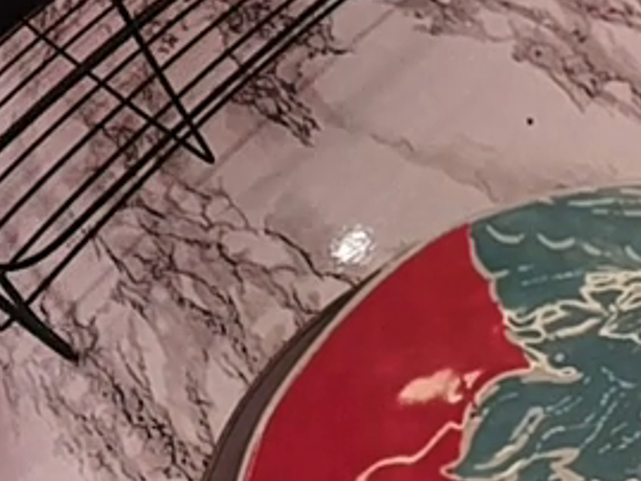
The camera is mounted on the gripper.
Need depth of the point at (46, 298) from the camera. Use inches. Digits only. 14.4
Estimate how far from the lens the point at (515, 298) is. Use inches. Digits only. 9.2
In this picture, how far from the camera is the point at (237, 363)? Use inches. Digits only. 12.4
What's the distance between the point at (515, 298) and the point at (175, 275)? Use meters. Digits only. 0.166
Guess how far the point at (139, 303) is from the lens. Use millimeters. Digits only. 346
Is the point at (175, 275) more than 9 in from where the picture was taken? yes
